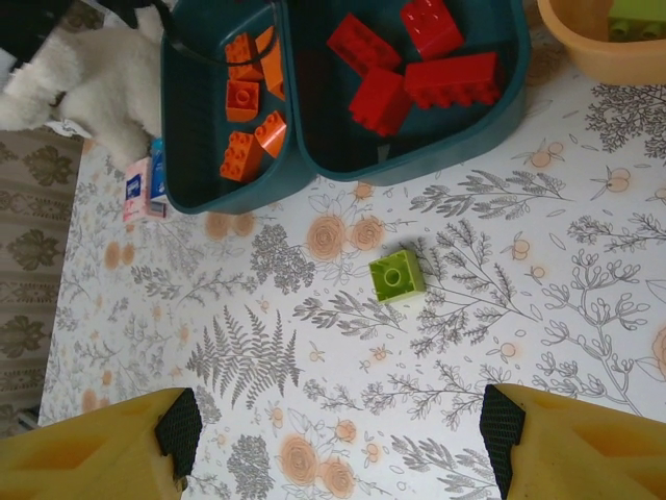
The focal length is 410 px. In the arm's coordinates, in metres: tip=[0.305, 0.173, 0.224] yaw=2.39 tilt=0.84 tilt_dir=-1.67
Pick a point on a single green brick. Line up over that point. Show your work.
Single green brick: at (398, 276)
Going straight down, the gripper lands at: (517, 354)
Error right in the picture ≈ -0.075 m
Error up in the picture ≈ 0.056 m
Picture right, in the arm's axes = (cos(yaw), sin(yaw)) = (cos(2.39), sin(2.39)) = (-0.731, 0.683)
Picture up, in the arm's axes = (-sin(yaw), cos(yaw)) = (-0.683, -0.731)
Move = error right × picture right + error up × picture up = -0.075 × (-0.731, 0.683) + 0.056 × (-0.683, -0.731) = (0.017, -0.092) m
New position = tip + move = (0.305, 0.173) + (0.017, -0.092) = (0.322, 0.081) m
Distance to move = √(0.017² + (-0.092)²) = 0.094 m
Lined up already (within 0.02 m)? 0.094 ≥ 0.02, so no
